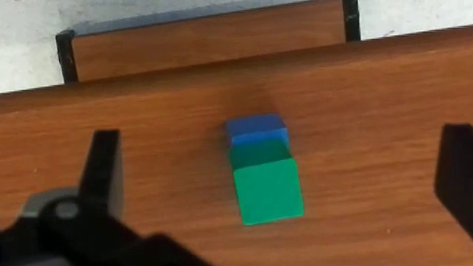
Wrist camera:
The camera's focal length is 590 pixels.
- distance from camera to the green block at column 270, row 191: 27.1 cm
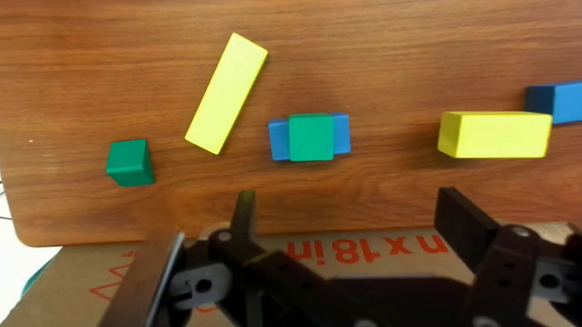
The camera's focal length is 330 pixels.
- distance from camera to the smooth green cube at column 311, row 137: 22.4 cm
